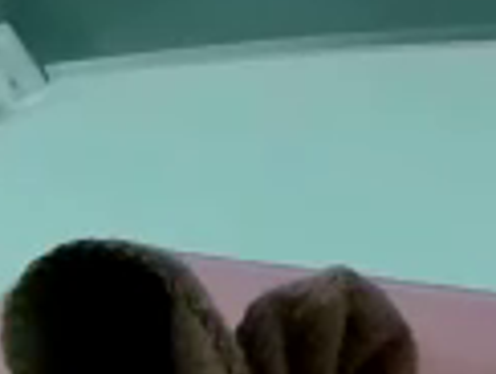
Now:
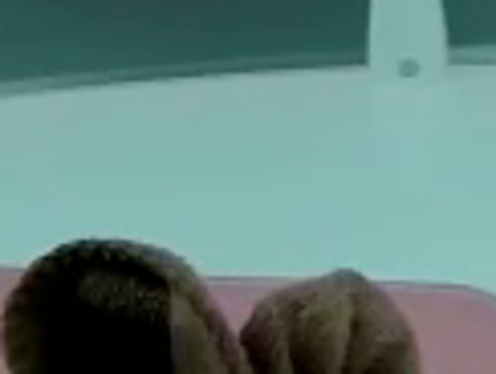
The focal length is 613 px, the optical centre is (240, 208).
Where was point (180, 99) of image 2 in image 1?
out of view
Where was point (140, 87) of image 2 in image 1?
out of view
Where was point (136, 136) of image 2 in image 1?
out of view
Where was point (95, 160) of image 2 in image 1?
out of view
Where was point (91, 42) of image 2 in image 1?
out of view
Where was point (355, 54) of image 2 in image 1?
out of view
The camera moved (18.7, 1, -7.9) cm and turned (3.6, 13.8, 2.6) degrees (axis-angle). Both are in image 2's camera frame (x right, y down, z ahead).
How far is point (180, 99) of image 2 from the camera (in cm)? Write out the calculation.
Same point in image 1: out of view, so can't triangulate
Depth ≈ 35.5 cm
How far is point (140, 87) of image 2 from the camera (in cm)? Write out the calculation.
Same point in image 1: out of view, so can't triangulate
Depth ≈ 38.1 cm
